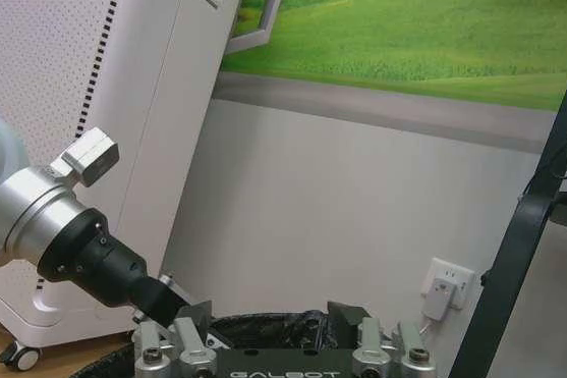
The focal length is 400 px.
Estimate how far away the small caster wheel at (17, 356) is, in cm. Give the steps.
True size ≈ 6.3 cm
Opposite edges: (3, 351), (36, 363)
Size in pixels = √((36 - 3)² + (363 - 351)²) = 35 px
Depth = focal length × true size / size in pixels = 400 × 6.3 / 35 = 72.0 cm
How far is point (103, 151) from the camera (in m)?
0.333
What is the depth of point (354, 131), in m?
0.993
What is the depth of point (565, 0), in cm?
77.5
